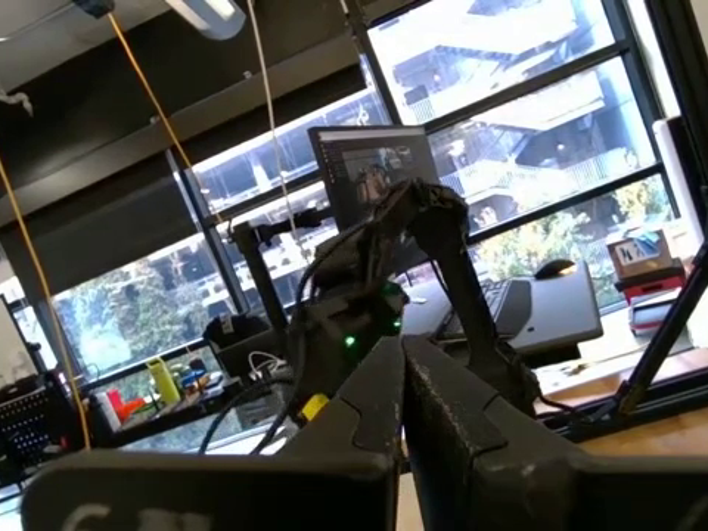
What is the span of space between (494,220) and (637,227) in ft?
3.392

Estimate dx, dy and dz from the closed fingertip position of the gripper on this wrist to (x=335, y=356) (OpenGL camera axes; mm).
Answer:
(-25, -57, -294)

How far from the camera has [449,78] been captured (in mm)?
3511

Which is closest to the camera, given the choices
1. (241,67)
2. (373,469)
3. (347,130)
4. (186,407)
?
(373,469)

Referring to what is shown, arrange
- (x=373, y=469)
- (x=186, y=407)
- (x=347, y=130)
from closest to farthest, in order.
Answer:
(x=373, y=469) < (x=347, y=130) < (x=186, y=407)

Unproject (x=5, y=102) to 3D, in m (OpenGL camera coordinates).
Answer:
(-2.617, 1.223, -3.543)

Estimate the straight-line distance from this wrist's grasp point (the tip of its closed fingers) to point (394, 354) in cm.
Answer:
1.6

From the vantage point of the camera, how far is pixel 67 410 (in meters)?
2.017

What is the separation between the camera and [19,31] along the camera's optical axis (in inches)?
122.94

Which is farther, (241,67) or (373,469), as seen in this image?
(241,67)

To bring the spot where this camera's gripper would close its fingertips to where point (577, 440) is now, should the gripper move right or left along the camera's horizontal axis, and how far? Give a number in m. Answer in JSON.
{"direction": "right", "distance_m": 0.322}

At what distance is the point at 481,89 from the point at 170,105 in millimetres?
2277

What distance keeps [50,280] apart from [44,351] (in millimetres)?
535

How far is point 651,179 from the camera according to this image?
3459 mm

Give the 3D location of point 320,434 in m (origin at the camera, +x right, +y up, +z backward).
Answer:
(-0.004, -0.022, -0.063)

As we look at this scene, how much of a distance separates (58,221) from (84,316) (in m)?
0.745

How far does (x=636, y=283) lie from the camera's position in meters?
3.210

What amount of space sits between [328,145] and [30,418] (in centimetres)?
191.8

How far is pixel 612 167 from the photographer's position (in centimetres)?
347.8

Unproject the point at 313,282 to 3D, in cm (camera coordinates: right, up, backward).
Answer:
(-4.2, -1.8, -49.5)

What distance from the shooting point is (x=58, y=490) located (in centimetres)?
3.6

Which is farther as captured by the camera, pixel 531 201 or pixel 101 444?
pixel 531 201

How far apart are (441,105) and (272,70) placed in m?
1.256

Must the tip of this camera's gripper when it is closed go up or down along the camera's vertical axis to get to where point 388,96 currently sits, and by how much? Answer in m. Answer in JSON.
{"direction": "up", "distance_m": 1.237}

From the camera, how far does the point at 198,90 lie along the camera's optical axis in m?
3.452

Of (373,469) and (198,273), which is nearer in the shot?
(373,469)

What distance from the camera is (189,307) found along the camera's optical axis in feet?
11.728
